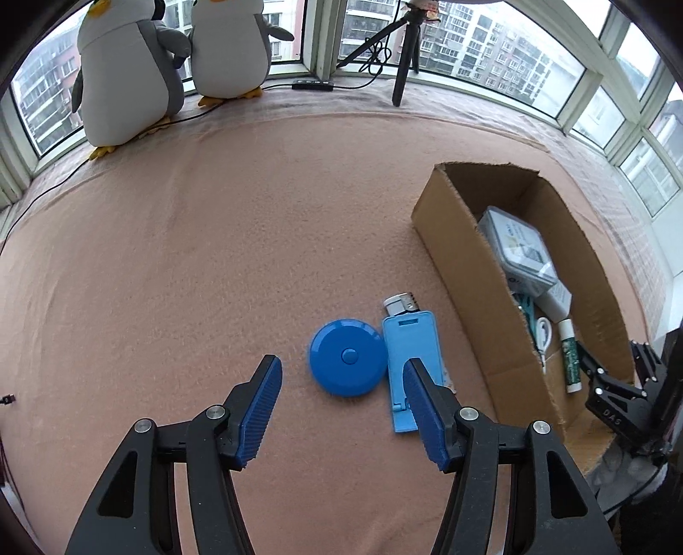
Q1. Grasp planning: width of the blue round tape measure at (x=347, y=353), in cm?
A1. 4.9

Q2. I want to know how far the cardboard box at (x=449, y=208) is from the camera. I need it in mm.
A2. 168

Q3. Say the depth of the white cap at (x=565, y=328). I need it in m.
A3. 0.181

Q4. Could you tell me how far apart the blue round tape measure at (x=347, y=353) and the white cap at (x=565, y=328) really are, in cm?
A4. 21.0

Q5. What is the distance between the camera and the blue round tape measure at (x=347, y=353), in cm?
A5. 15.9

